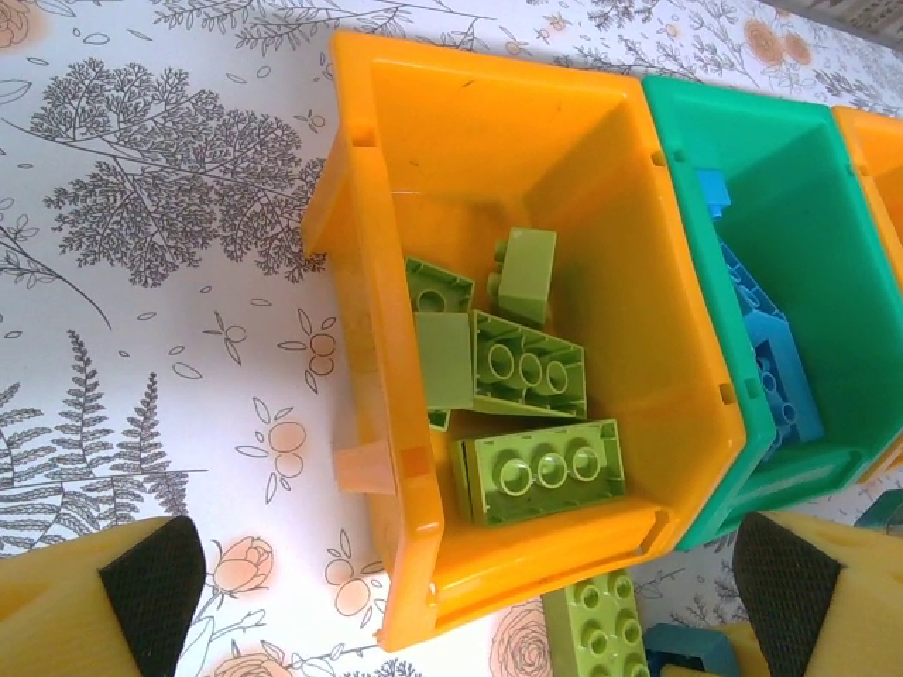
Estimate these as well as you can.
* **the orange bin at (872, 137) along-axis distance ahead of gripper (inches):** 8.7
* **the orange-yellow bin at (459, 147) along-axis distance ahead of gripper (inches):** 6.0
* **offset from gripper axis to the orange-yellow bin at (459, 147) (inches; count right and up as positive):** 0.0, 1.8
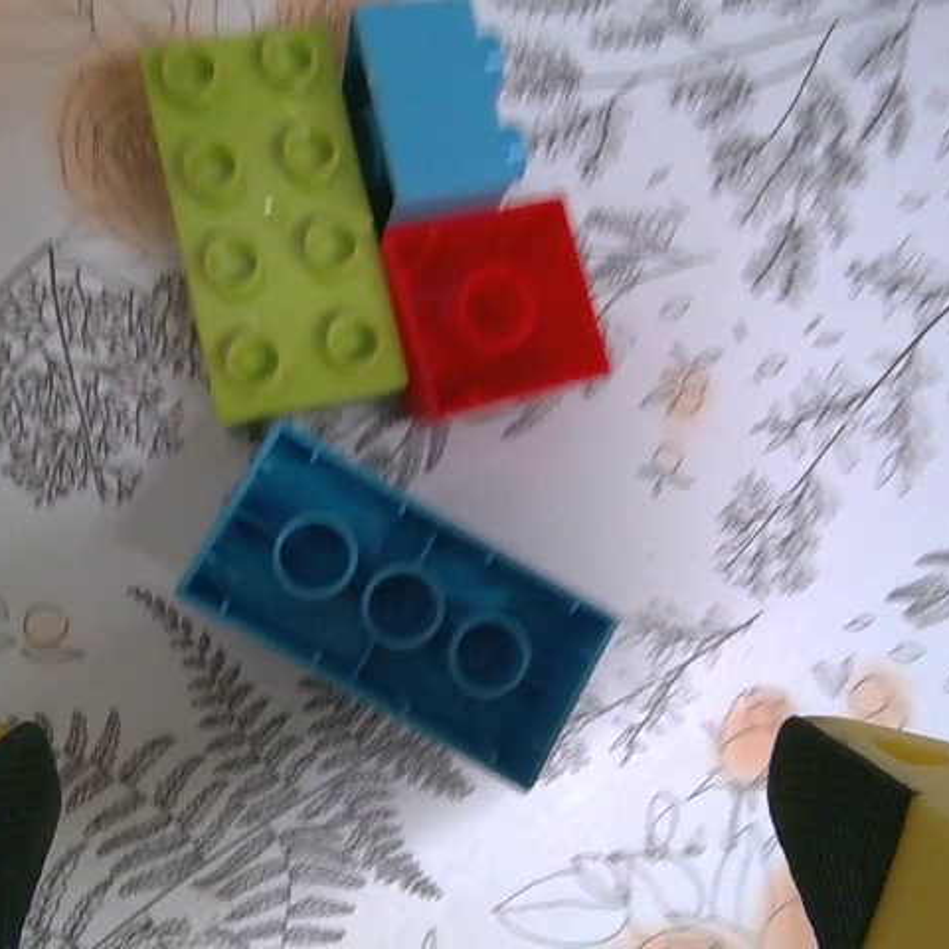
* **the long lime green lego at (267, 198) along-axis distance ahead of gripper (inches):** 2.5
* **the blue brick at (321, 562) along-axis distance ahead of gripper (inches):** 1.3
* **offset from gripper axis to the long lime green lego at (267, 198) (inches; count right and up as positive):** -0.9, 2.3
